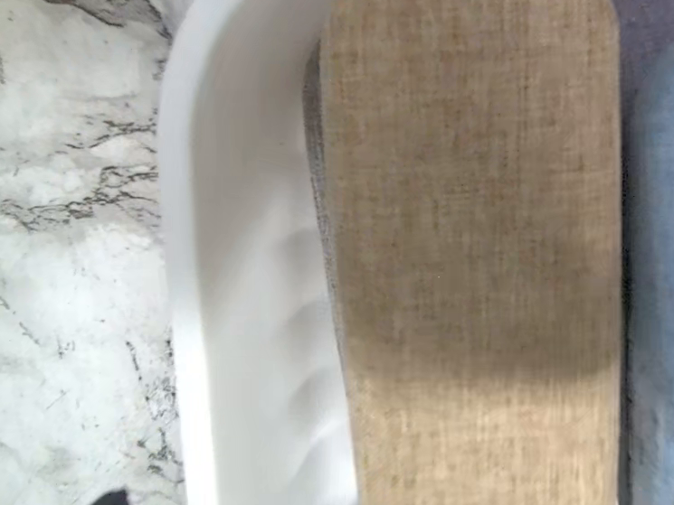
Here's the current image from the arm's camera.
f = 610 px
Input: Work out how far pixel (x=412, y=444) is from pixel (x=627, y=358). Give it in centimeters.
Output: 4.7
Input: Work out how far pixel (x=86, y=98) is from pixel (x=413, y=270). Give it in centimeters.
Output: 14.5
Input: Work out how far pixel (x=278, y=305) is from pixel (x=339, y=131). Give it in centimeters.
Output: 7.2
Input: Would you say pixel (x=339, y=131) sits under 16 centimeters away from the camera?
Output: yes
